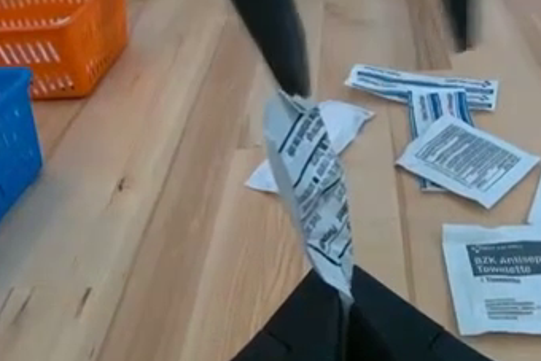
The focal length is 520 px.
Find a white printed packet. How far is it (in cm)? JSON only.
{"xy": [519, 290], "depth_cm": 20.6}
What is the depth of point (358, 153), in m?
0.286
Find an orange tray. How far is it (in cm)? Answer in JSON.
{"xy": [13, 8], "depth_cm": 42.6}
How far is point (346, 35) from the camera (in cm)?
39.5
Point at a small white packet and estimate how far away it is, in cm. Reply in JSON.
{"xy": [455, 156], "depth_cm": 26.9}
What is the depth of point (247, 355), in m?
0.067
